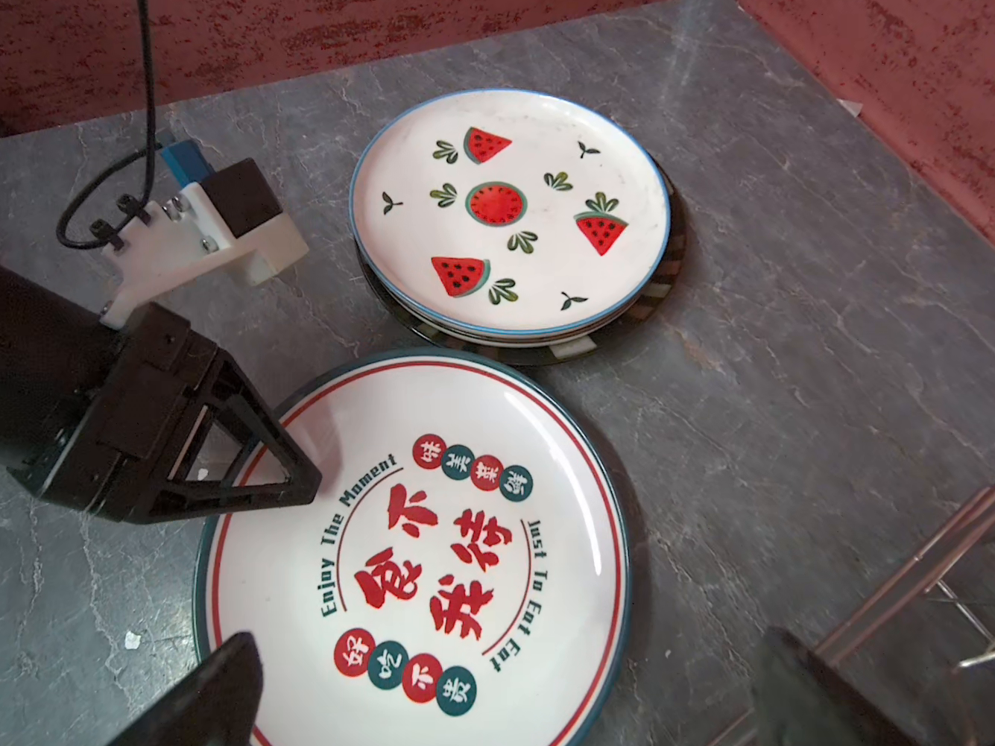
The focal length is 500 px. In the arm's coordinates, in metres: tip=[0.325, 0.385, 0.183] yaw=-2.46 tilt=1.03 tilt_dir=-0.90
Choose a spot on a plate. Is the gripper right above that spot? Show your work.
Plate: at (429, 599)
Going straight down, the gripper lands at: (488, 694)
Offset right in the picture: about -0.029 m
Offset up in the picture: about 0.038 m
Picture right, in the arm's axes = (cos(yaw), sin(yaw)) = (cos(-2.46), sin(-2.46)) = (-0.777, -0.630)
Picture up, in the arm's axes = (-sin(yaw), cos(yaw)) = (0.630, -0.777)
Move = offset right * picture right + offset up * picture up = -0.029 * (-0.777, -0.630) + 0.038 * (0.630, -0.777) = (0.046, -0.011) m
New position = tip + move = (0.325, 0.385) + (0.046, -0.011) = (0.371, 0.374) m
Length of the move = sqrt(0.046^2 + (-0.011)^2) = 0.047 m
Lined up (within 0.02 m)? 0.047 >= 0.02, so no
